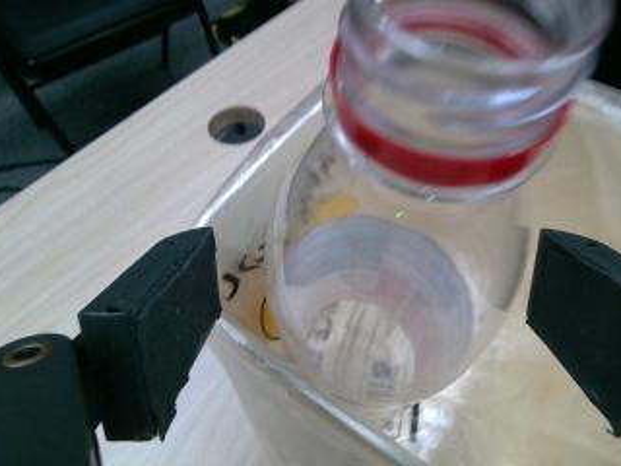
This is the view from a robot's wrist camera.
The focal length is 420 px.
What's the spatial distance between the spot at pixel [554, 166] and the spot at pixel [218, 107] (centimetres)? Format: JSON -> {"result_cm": 29.5}
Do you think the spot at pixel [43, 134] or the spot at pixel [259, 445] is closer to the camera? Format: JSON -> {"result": "spot at pixel [259, 445]"}
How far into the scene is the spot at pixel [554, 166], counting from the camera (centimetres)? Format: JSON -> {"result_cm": 18.8}
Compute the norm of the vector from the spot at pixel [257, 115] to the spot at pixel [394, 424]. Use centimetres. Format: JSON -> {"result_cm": 27.8}
